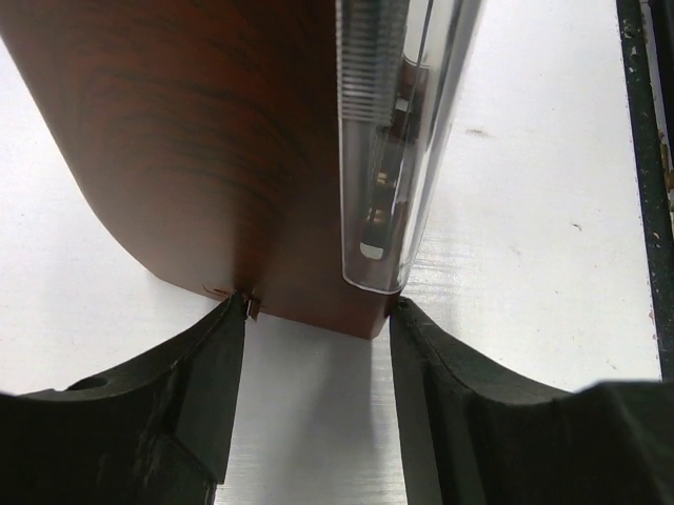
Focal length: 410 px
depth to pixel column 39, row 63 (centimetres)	7.2
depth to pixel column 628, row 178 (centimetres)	21.1
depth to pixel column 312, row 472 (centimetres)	15.9
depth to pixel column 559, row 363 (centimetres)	18.2
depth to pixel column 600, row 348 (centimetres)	18.6
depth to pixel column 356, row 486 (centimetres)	15.9
